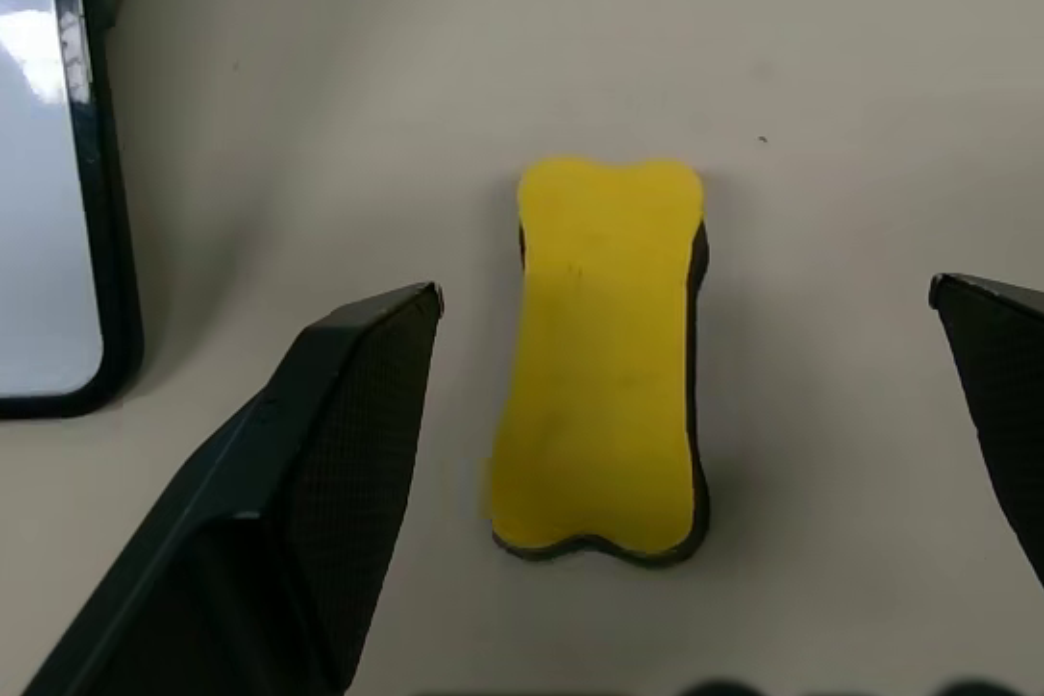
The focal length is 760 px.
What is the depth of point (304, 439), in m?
0.06
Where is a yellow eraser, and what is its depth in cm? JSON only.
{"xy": [596, 462], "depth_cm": 12.2}
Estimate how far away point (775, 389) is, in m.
0.14
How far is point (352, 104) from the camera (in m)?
0.17
